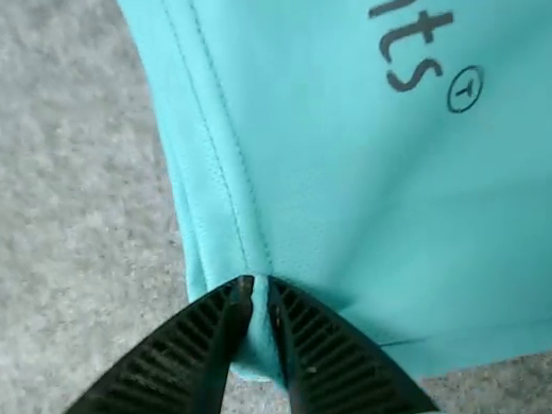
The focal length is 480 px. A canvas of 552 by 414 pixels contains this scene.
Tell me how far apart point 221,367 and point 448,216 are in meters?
0.074

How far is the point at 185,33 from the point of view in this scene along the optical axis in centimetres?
12.6

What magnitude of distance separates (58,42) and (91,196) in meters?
0.044

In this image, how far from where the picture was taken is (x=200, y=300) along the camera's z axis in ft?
0.381

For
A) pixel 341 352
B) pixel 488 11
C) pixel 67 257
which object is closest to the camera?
pixel 341 352

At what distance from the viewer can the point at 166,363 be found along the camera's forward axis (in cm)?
9.5

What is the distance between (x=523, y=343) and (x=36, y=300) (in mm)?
150

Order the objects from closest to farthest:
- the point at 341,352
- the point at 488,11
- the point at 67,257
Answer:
1. the point at 341,352
2. the point at 488,11
3. the point at 67,257

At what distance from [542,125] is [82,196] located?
13.2cm

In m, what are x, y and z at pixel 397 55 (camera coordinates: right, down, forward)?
(0.031, -0.039, 0.125)

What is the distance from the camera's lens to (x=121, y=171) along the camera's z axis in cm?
14.5

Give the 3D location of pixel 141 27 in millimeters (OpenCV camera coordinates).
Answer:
(-35, -47, 128)

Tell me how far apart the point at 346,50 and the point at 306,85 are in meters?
0.014

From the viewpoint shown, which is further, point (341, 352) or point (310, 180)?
point (310, 180)

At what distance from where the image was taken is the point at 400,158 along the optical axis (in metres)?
0.131

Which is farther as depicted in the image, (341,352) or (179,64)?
(179,64)

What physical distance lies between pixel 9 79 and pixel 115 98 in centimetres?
3.1

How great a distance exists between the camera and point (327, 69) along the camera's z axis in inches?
5.03

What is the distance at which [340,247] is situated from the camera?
0.135 m

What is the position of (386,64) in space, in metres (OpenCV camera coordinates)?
(0.029, -0.037, 0.126)

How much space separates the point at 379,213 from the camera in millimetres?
134

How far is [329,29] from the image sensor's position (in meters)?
0.126
